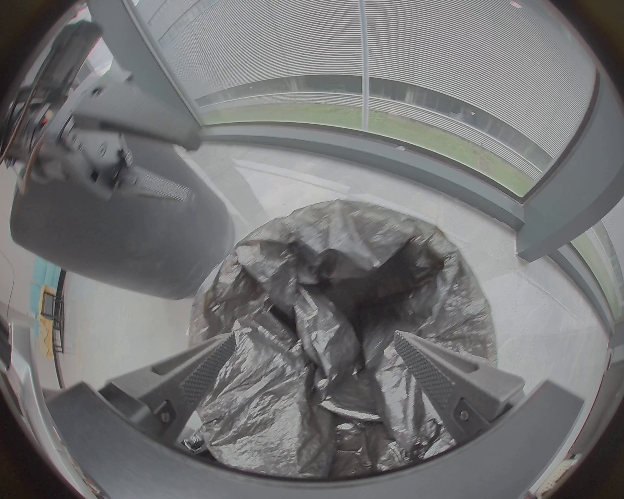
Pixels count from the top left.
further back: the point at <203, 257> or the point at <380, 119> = point at <380, 119>
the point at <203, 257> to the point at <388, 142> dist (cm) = 53.4
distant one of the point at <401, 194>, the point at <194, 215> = point at <401, 194>
